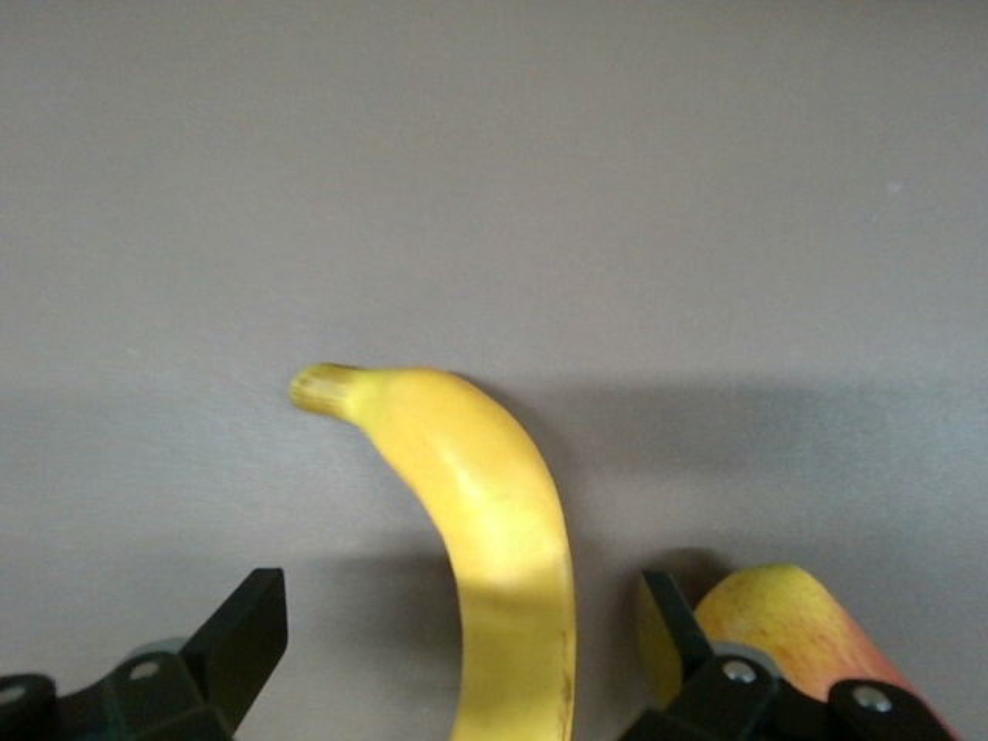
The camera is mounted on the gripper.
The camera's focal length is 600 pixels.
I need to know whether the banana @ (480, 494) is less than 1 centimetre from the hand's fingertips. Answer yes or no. no
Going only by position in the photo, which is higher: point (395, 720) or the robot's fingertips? the robot's fingertips
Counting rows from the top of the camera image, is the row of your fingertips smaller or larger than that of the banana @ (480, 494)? larger
